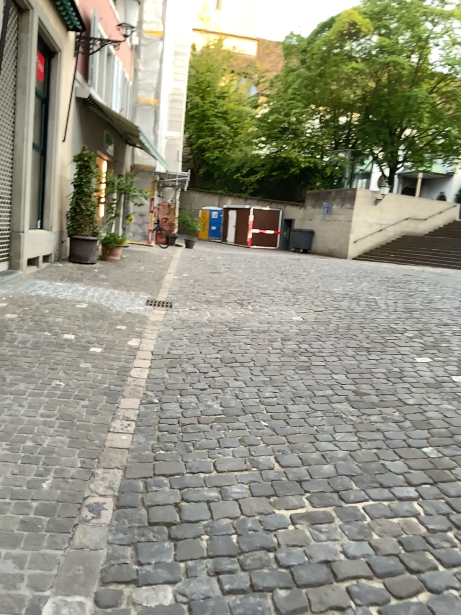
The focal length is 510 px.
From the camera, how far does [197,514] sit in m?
2.44

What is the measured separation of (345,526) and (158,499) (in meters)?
0.92

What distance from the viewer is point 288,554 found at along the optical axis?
86.2 inches

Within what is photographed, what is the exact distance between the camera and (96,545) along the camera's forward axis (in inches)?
86.0

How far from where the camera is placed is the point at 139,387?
12.9 feet

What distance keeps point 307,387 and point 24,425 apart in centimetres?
218

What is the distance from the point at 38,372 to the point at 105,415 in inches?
34.9

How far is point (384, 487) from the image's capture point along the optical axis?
273cm

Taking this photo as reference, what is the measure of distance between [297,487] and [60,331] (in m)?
3.14

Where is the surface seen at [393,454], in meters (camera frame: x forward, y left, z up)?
(3.10, -0.99, -0.90)

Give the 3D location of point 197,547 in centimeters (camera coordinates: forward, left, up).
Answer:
(222, 15, -105)

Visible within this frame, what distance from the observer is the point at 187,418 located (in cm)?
348

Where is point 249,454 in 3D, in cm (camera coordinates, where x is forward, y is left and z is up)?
(304, -11, -88)

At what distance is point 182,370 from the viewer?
14.6 feet

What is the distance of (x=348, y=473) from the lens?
9.39ft

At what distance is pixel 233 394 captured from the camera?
3.95m

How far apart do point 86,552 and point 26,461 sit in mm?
794

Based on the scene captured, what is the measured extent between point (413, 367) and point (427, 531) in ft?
8.59
